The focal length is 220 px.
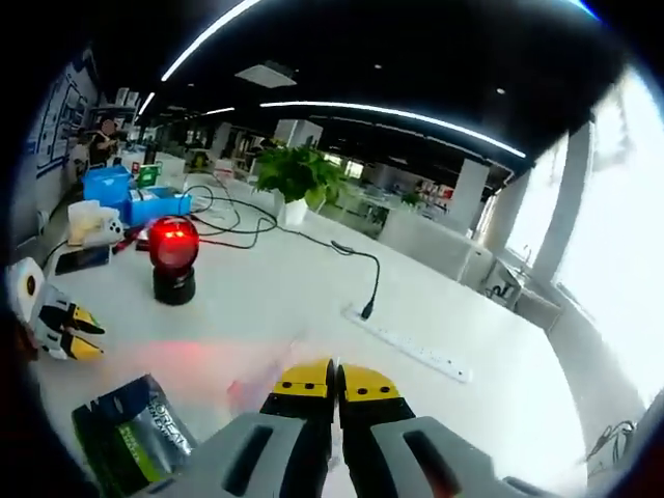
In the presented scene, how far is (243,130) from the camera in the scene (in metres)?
4.378

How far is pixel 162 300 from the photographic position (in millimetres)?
264

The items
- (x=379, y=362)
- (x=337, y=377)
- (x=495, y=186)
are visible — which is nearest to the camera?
(x=337, y=377)

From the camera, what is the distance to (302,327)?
350 millimetres

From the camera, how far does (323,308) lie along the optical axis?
1.372ft

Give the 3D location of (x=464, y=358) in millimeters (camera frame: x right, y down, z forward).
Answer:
(253, 218, 381)

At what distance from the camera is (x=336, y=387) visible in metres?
0.096

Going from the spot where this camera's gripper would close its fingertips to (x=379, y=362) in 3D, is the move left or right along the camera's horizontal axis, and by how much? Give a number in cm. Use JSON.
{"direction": "right", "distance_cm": 4.4}

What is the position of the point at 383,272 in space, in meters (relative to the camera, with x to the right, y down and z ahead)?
(0.121, 0.052, 0.684)

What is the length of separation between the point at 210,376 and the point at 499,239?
184.68 inches

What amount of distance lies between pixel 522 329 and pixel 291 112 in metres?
5.701

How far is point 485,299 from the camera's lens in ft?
2.452

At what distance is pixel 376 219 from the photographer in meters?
4.023

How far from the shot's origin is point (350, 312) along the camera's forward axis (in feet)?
1.414

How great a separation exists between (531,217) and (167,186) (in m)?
3.965

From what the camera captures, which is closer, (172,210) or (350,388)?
(350,388)

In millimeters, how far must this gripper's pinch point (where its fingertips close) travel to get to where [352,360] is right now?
214

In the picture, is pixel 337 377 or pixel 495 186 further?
pixel 495 186

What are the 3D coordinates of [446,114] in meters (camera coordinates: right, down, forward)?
(1.671, -2.323, 2.784)

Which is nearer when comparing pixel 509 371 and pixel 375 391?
pixel 375 391

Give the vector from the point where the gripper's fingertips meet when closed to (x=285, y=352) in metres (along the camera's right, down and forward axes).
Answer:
(-0.096, 0.084, 0.161)

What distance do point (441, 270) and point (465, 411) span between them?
760 millimetres

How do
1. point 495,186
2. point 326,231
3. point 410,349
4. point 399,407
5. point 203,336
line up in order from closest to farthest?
1. point 399,407
2. point 203,336
3. point 410,349
4. point 326,231
5. point 495,186

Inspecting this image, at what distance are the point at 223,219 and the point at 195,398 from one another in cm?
63.3

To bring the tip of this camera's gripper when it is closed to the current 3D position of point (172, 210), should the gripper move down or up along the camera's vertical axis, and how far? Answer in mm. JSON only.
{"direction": "up", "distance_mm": 191}

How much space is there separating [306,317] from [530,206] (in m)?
3.734

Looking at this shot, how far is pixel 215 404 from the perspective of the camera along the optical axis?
0.563ft
